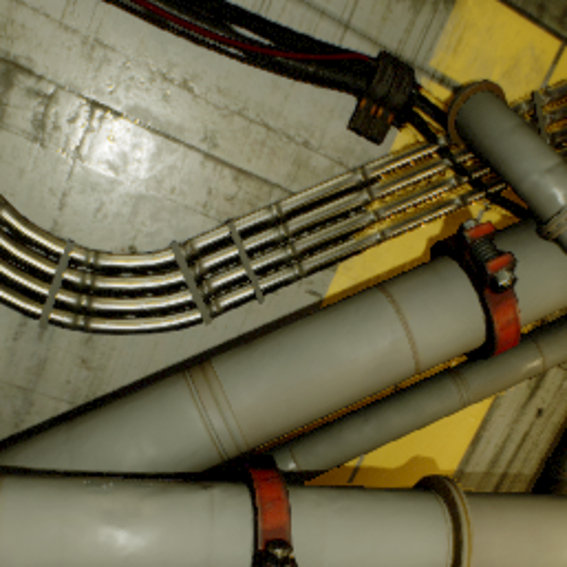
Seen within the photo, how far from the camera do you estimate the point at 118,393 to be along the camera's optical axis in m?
3.83

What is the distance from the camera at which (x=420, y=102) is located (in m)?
3.81

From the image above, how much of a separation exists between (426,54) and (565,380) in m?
2.15

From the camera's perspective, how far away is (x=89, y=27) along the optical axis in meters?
3.49

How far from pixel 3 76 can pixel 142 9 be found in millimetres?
701

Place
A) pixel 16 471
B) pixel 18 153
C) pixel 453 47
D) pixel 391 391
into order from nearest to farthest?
pixel 16 471 → pixel 18 153 → pixel 453 47 → pixel 391 391

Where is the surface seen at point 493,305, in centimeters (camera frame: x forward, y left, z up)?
(332, -98, -12)

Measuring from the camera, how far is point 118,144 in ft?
11.8

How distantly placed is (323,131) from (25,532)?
7.91ft

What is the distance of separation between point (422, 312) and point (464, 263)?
30 centimetres

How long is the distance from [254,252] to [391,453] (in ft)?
5.07

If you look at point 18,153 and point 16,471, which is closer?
point 16,471

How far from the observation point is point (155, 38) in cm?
356

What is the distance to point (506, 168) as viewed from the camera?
3.43 meters

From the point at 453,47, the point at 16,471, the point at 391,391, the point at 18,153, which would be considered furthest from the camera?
the point at 391,391

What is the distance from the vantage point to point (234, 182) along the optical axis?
3761mm

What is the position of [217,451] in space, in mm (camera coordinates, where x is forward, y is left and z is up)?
(3240, 311, -800)

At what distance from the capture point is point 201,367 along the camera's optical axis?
11.0ft

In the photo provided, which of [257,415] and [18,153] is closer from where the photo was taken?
[257,415]

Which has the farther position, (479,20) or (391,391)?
(391,391)

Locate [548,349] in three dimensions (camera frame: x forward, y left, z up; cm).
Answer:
(392, -148, -39)

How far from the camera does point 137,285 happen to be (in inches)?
144

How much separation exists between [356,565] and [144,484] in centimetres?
100
